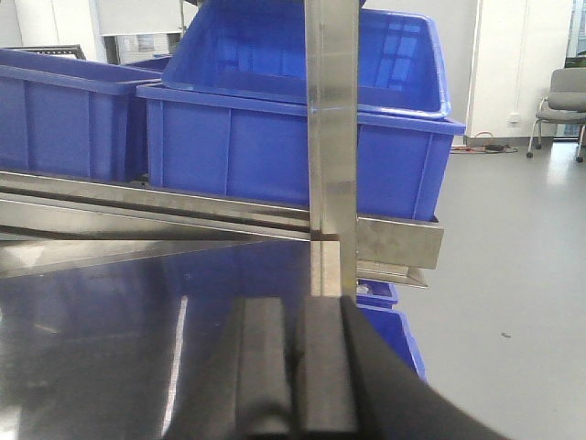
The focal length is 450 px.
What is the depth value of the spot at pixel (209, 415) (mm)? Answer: 75 mm
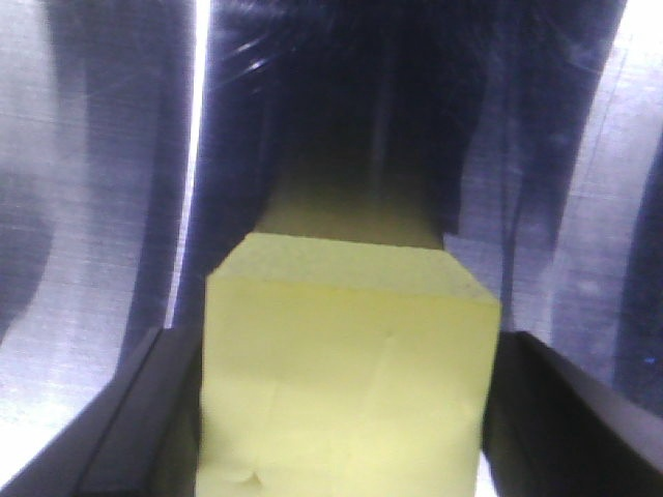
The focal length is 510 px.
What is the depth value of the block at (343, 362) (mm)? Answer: 85 mm
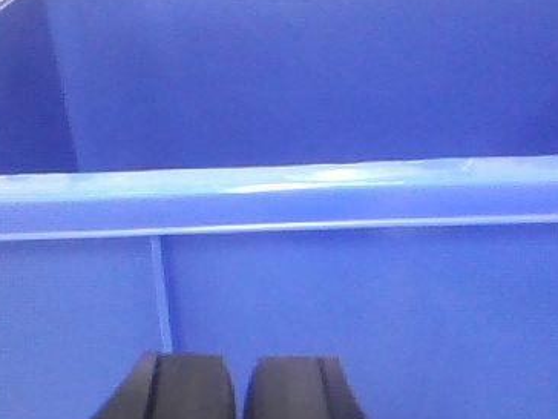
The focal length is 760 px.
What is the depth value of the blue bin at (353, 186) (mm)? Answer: 218 mm
